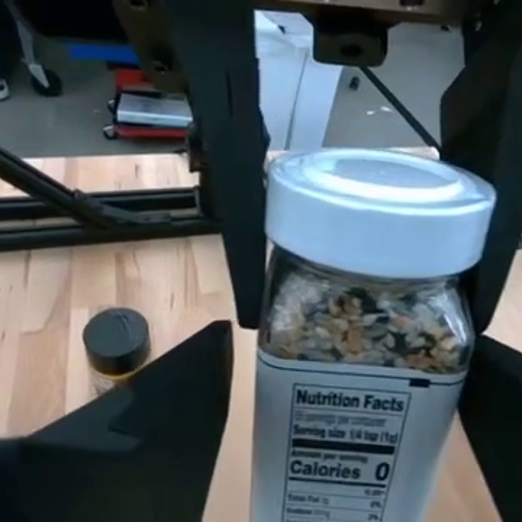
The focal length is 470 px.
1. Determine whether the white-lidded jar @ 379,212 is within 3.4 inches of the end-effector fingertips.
yes
